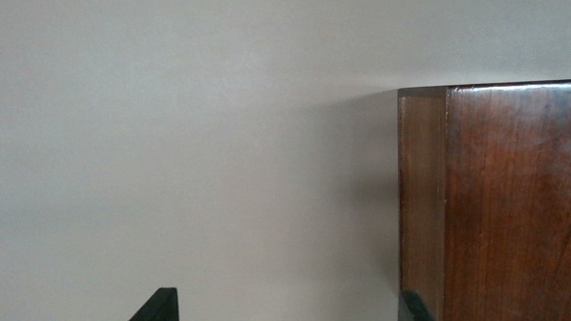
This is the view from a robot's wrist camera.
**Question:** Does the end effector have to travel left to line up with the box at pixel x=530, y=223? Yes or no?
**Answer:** no

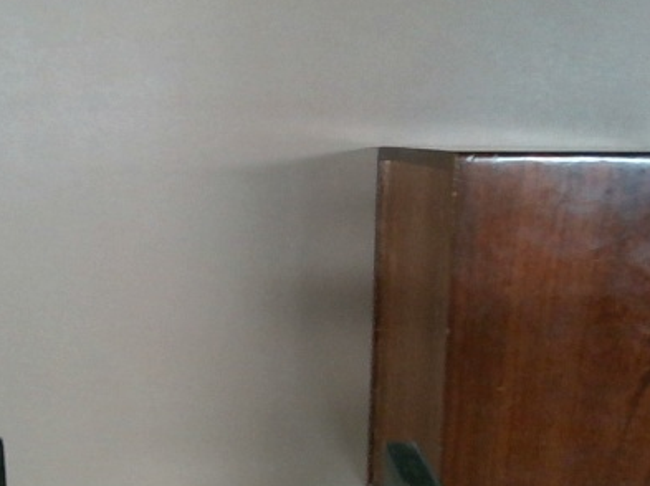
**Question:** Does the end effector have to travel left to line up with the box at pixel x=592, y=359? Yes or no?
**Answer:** no

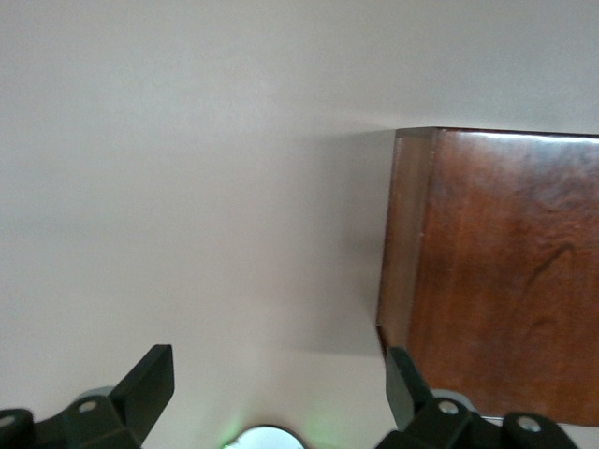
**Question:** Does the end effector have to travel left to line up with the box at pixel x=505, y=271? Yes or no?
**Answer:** no

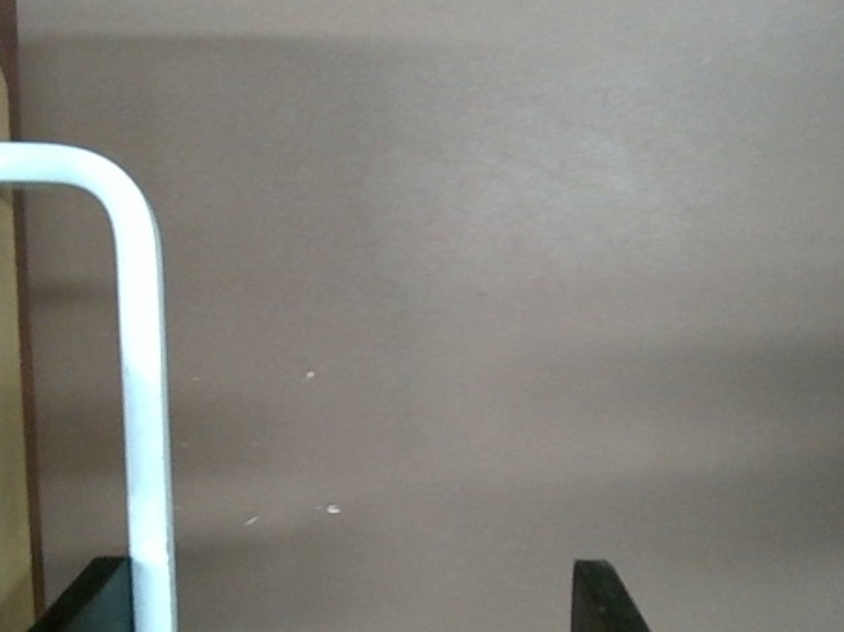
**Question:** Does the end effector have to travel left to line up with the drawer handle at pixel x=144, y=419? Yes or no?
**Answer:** yes

